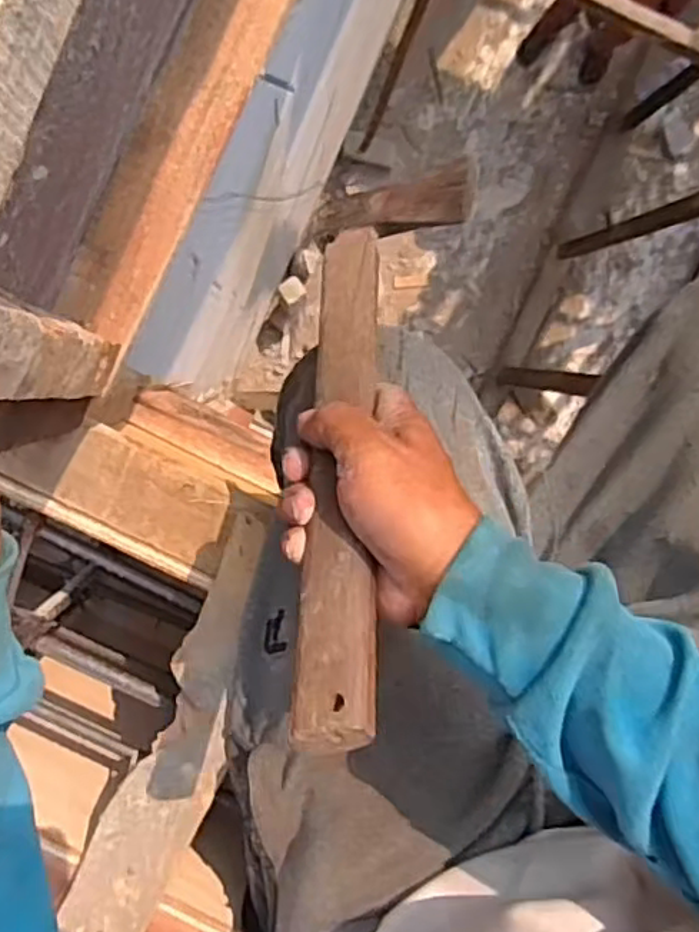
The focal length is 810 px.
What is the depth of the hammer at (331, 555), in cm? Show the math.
Opposite edges: (398, 182), (294, 746)
Actual size across the line of sight: about 27.8 cm
Size in the image = sqrt((398 - 294)^2 + (746 - 182)^2) = 574 px
Depth = focal length * actual size / size in the image = 810 * 27.8 / 574 = 39.2 cm
